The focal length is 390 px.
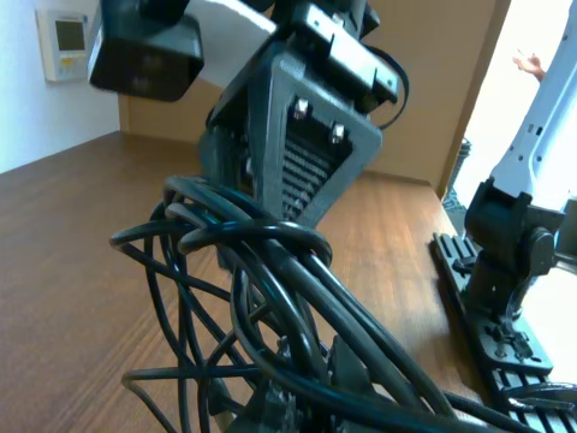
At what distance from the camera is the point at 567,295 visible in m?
2.279

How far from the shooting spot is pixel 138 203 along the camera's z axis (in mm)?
664

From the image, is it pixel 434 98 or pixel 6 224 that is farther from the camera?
pixel 434 98

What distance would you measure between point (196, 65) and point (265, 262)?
5.00 inches

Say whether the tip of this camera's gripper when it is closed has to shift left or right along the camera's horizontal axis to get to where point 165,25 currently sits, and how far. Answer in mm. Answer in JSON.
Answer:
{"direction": "left", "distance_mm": 61}

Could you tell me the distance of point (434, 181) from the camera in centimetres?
95.5

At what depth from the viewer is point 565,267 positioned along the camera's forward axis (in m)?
2.608

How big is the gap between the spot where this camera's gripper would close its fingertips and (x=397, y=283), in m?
0.453

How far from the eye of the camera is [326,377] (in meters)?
0.076

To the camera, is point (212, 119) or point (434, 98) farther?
point (434, 98)

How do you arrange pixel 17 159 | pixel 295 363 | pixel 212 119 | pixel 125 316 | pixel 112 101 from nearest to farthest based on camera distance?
pixel 295 363
pixel 212 119
pixel 125 316
pixel 17 159
pixel 112 101

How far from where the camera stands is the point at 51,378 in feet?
1.123

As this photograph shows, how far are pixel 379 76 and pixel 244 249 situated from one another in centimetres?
13.0

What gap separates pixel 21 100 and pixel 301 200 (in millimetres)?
766

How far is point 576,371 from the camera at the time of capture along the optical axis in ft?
5.540

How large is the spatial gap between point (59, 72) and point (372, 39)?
0.640 metres

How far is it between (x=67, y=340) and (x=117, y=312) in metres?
0.052

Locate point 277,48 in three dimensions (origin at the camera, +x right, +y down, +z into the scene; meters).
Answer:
(-0.005, -0.073, 0.170)

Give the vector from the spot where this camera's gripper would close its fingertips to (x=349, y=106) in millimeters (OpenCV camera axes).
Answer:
(21, -86, 88)

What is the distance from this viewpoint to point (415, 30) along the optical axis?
2.693 feet

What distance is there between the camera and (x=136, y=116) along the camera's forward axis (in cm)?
104.5

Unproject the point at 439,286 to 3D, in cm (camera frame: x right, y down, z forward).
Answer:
(21.0, 9.8, 52.5)

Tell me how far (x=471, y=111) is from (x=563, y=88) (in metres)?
0.572

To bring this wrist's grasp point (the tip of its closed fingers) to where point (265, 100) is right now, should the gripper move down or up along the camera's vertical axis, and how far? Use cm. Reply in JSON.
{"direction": "up", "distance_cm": 8.2}

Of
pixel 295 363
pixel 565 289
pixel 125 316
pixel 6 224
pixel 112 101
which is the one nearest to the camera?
pixel 295 363

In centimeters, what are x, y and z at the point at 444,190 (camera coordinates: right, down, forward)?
(39.0, -6.5, 94.4)

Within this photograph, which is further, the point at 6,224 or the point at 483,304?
the point at 6,224
